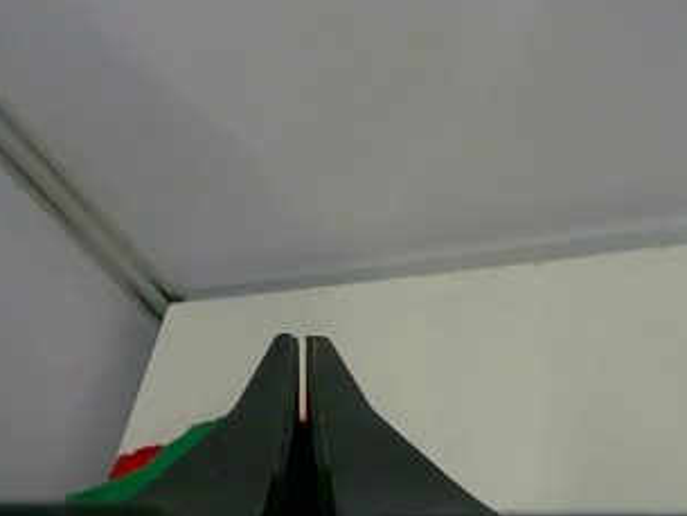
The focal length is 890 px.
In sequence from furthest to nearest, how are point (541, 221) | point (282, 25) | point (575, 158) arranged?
point (541, 221) → point (575, 158) → point (282, 25)

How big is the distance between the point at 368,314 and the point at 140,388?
0.233 metres

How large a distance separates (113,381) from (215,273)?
0.466 ft

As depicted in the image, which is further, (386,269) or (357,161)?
(386,269)

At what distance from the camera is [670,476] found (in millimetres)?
578

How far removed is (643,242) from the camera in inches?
27.59

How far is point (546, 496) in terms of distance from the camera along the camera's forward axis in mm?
604

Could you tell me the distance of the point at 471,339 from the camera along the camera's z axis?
0.711 m

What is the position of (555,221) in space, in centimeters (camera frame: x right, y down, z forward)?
(17.2, -2.9, 72.7)

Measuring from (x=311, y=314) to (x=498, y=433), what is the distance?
0.221 metres

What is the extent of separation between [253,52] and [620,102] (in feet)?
0.858

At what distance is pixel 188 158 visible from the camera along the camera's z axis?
2.441 feet

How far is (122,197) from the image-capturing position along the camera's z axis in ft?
2.622

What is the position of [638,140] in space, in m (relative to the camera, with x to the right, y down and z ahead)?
(0.212, -0.084, 0.641)

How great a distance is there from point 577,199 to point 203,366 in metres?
0.365

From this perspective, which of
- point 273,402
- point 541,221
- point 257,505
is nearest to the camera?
point 257,505

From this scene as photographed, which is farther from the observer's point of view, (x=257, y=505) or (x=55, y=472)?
(x=55, y=472)

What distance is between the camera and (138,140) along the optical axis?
73.7 centimetres

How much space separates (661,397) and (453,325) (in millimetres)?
176

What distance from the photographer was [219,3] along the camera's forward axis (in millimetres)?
608

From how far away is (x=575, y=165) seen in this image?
0.672m

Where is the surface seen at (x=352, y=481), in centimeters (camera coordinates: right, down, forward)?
(0.1, 2.2, 8.8)

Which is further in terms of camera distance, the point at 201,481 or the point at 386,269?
the point at 386,269
